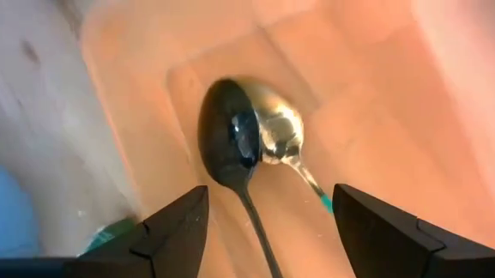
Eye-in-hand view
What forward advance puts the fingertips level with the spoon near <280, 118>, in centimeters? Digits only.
6.7
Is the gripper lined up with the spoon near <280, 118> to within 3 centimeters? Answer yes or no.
yes
